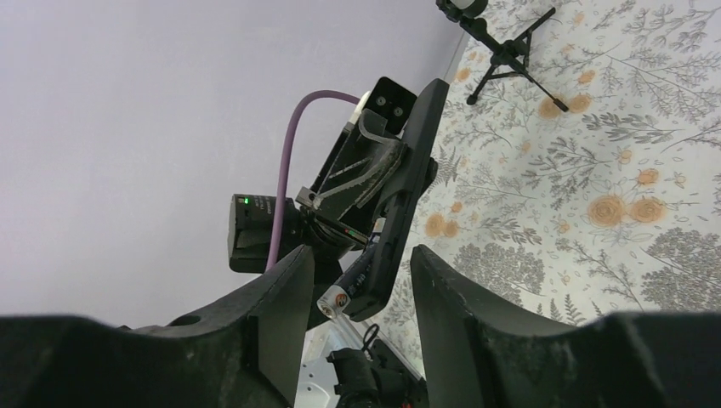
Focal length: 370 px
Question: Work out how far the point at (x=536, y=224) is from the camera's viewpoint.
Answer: 50.0 cm

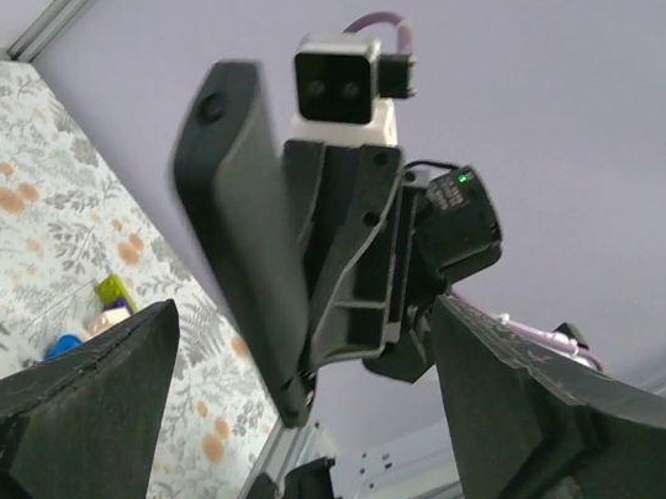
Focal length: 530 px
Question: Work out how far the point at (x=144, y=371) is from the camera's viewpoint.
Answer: 11.8 cm

